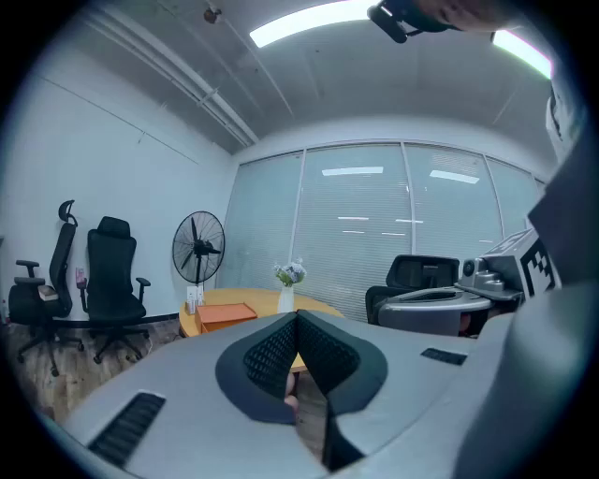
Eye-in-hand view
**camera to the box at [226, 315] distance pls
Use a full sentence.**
Looking through the camera, the box at [226, 315] is about 20.1 inches away.

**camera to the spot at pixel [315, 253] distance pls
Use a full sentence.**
Looking through the camera, the spot at pixel [315, 253] is about 52.3 inches away.

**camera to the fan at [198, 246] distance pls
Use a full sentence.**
Looking through the camera, the fan at [198, 246] is about 53.3 inches away.

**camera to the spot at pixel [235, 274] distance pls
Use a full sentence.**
Looking through the camera, the spot at pixel [235, 274] is about 65.9 inches away.

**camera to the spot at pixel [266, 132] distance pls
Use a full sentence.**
Looking through the camera, the spot at pixel [266, 132] is about 76.7 inches away.

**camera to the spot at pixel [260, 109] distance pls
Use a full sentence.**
Looking through the camera, the spot at pixel [260, 109] is about 70.0 inches away.

